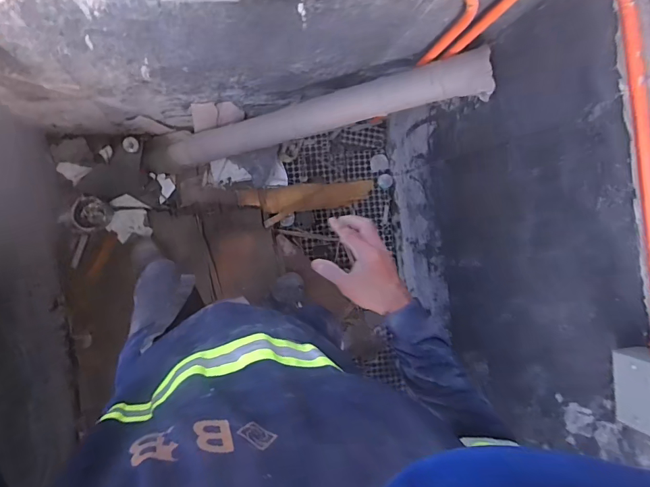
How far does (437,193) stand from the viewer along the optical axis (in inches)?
51.85

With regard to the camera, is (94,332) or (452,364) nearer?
(452,364)

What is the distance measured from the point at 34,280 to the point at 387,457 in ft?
3.932

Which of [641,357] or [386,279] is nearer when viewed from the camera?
[386,279]

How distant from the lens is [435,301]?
1420 mm

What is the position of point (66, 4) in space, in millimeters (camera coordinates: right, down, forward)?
(-437, -404, 666)

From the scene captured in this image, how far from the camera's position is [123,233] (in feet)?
4.503

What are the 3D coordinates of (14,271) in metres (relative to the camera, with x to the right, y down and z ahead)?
(-0.794, 0.072, 0.996)

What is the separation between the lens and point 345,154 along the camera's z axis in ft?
5.251

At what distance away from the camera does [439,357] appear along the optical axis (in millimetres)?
537

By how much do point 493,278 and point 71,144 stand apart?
4.376 ft

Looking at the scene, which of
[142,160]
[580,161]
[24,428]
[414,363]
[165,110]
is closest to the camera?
[414,363]

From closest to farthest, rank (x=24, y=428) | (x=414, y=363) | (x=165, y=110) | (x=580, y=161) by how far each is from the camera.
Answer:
(x=414, y=363), (x=580, y=161), (x=24, y=428), (x=165, y=110)

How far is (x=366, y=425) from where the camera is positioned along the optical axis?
0.302m

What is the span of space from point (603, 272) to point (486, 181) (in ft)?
1.194

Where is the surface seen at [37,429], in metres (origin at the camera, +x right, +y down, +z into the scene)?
(-0.766, 0.496, 1.043)

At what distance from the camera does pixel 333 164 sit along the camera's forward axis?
1.595 m

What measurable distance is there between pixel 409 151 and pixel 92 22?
1046 mm

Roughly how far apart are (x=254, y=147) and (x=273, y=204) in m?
0.246

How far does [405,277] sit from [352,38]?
91.6 cm

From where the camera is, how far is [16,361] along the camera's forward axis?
97.6cm

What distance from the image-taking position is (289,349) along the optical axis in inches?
15.90

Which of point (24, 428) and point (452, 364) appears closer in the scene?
point (452, 364)
